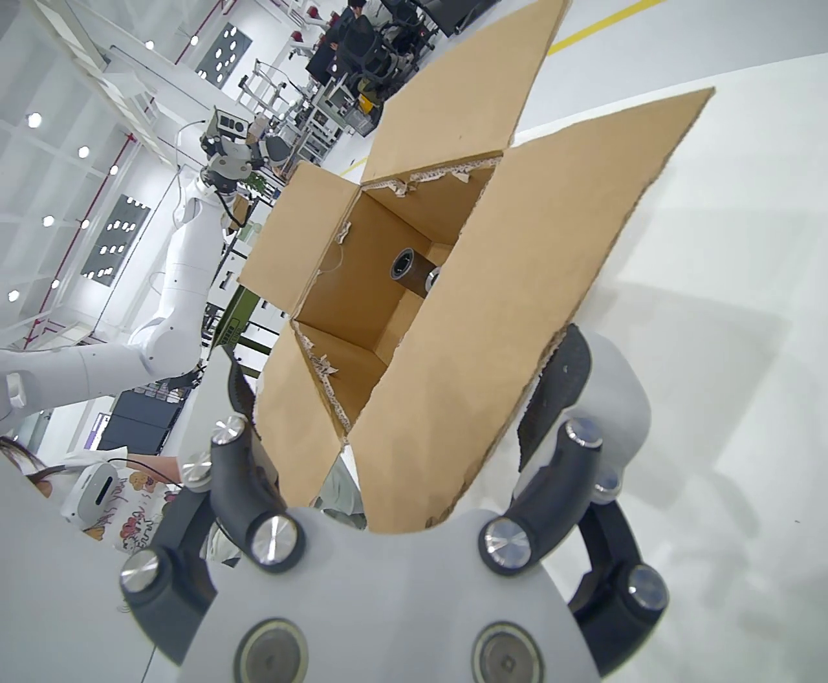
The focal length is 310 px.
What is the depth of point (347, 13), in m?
3.340
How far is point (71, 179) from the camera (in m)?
4.583
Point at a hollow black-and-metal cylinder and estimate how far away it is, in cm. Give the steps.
Pixel: (412, 269)
Endpoints: (404, 287), (423, 256)
Apparent size = √((423 − 404)² + (287 − 256)²) = 36 px
Physical size ≈ 5.0 cm
Distance from the camera = focal length × physical size / apparent size = 310 × 5.0 / 36 = 43.1 cm
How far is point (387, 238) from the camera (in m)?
0.497
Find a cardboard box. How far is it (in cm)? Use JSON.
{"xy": [444, 188], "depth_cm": 30.1}
